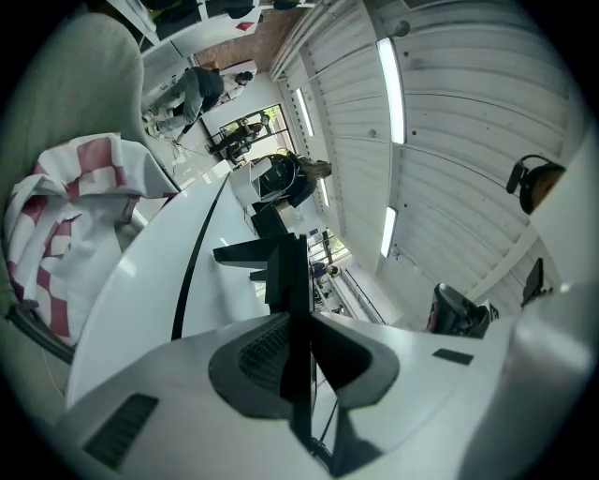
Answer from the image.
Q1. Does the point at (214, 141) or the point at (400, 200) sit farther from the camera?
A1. The point at (214, 141) is further away.

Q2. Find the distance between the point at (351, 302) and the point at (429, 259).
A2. Straight line: 2.42 metres.

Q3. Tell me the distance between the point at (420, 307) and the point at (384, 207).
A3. The distance is about 2.60 metres.

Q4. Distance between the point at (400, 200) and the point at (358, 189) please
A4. About 1.29 metres apart.

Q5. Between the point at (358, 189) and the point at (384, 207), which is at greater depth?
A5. The point at (358, 189).

